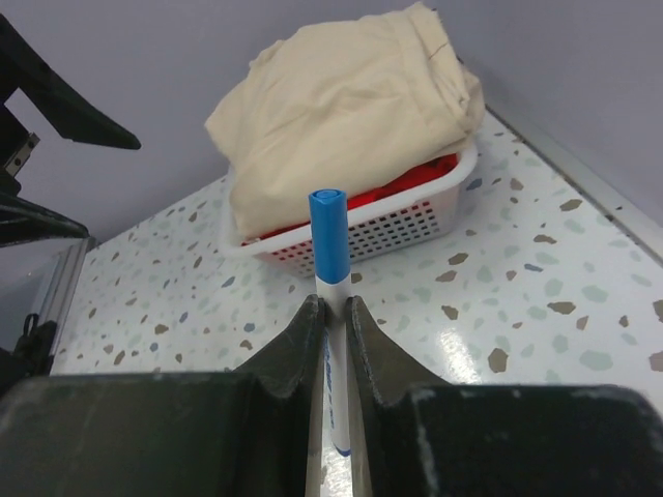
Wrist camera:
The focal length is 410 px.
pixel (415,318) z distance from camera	389mm.
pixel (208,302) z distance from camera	525mm.
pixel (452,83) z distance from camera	347mm.
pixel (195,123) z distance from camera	662mm.
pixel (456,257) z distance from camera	411mm.
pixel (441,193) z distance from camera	356mm.
